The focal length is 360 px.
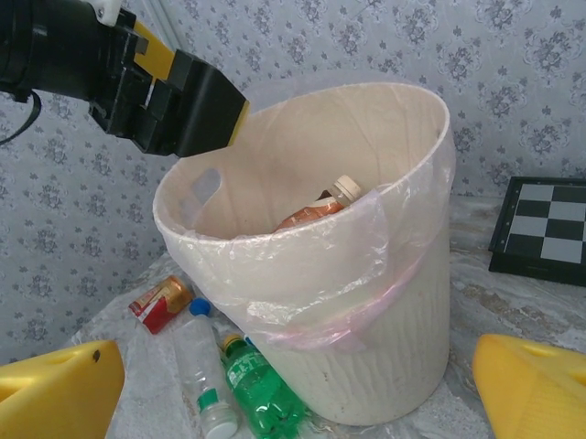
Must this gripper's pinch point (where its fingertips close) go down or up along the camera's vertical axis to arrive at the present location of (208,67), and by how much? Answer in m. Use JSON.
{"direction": "up", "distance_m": 0.126}

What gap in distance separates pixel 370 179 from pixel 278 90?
15.6 centimetres

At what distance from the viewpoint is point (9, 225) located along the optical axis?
0.633 metres

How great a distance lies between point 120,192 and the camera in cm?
78.3

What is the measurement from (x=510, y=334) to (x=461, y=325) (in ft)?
0.175

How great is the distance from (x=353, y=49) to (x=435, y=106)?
0.374m

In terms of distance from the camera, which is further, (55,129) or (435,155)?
(55,129)

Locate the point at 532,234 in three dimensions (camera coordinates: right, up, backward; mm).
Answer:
(321, -20, -478)

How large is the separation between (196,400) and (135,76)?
39.3 cm

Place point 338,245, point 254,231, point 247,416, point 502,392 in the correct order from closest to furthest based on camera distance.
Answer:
1. point 502,392
2. point 338,245
3. point 247,416
4. point 254,231

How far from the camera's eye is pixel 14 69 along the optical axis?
0.186m

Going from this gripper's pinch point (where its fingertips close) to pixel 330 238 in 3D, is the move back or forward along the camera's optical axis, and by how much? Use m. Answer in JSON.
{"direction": "forward", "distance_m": 0.116}

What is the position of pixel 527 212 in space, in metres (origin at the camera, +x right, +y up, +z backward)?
(0.336, 0.010, -0.510)

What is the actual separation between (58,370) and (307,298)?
0.560 ft

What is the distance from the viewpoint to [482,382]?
91 millimetres

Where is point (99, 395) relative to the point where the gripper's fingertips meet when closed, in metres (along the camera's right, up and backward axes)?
(-0.047, -0.006, 0.009)

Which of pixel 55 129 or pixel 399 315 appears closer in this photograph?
pixel 399 315

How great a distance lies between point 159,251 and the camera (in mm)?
875

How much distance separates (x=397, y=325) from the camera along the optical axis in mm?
290

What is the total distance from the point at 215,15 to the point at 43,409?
815 mm

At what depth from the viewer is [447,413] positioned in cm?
37.8

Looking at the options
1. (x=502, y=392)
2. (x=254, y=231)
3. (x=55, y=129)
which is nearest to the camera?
(x=502, y=392)

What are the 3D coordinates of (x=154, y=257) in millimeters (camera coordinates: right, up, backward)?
(-340, -91, -867)

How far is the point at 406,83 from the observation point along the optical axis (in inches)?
13.45

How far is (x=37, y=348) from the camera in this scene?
0.693m

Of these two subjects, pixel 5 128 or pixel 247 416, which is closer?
pixel 247 416

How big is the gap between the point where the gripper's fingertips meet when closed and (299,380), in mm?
284
